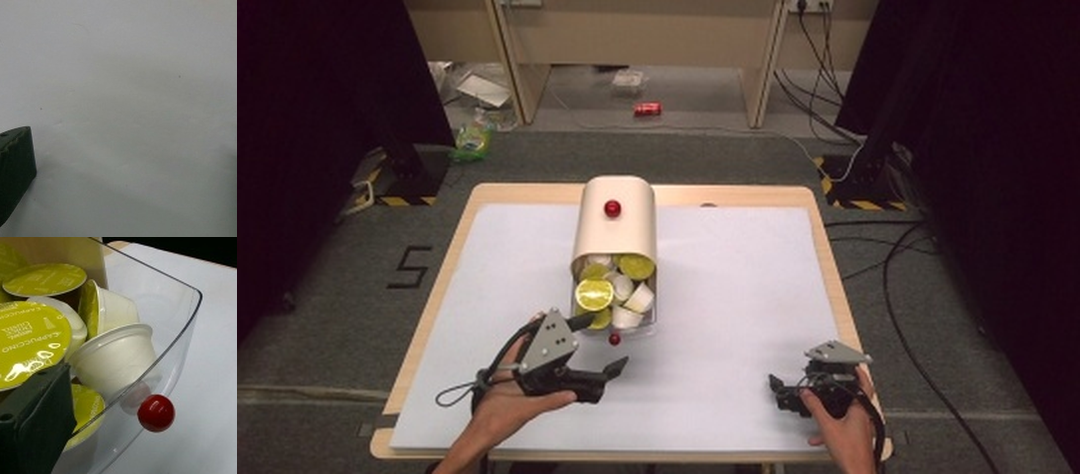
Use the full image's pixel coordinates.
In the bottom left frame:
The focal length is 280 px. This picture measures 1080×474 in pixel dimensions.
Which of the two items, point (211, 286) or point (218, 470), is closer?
point (218, 470)

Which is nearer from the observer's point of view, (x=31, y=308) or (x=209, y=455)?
(x=31, y=308)

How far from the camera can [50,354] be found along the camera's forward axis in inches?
5.14

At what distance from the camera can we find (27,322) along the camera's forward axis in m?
0.156

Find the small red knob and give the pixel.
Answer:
[156, 413]

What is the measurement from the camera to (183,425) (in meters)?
0.255

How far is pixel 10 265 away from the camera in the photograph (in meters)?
0.205

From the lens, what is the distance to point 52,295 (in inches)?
6.99

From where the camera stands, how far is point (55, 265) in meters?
0.204

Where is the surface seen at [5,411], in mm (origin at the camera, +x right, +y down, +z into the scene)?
(-27, 14, 71)

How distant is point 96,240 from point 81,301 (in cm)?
4.0

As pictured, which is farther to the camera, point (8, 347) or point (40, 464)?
point (8, 347)

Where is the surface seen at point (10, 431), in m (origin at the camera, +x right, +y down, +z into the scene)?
(-0.024, 0.017, 0.066)

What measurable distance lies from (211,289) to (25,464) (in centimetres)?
42.1

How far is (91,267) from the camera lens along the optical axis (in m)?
0.194

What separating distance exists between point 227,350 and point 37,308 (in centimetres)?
23.8

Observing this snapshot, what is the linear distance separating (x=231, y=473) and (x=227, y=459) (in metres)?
0.012

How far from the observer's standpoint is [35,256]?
0.214 metres
